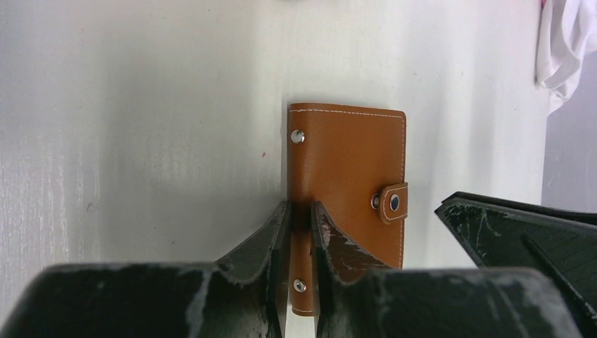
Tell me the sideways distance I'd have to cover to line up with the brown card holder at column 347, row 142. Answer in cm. Right: 2.4 centimeters
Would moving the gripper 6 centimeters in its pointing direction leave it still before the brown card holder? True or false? False
